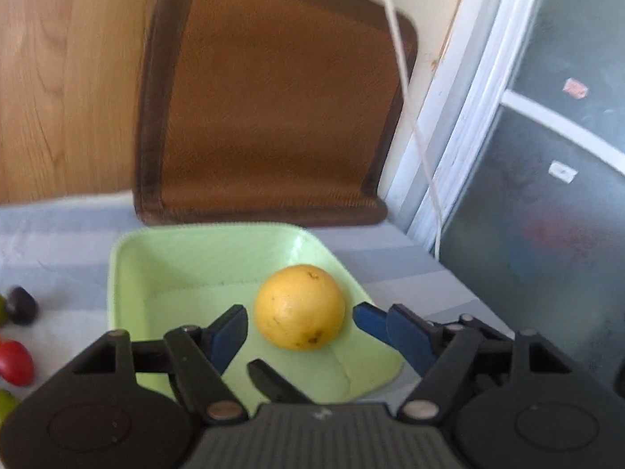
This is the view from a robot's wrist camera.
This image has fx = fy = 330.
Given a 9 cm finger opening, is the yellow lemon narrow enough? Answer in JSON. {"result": true}
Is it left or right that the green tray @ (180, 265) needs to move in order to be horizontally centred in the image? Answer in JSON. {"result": "right"}
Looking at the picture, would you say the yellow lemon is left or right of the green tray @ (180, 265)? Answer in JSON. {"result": "right"}
